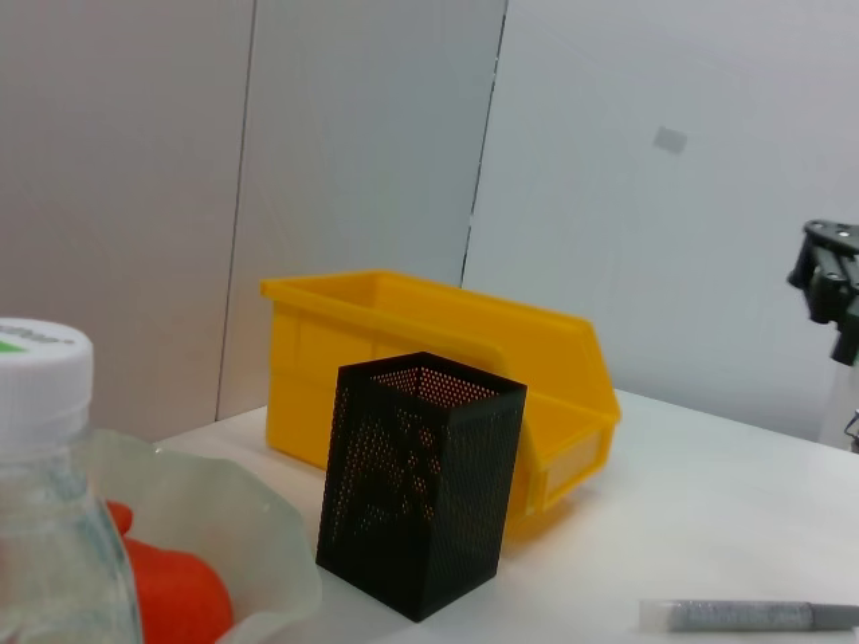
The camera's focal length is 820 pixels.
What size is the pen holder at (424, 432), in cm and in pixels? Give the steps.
True size ≈ 13.5 cm
Opposite edges: (395, 609), (436, 357)
Size in the image = √((436 - 395)² + (609 - 357)²) = 255 px
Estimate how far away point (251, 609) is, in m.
0.336
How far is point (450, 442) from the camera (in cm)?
37.6
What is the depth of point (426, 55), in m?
0.751
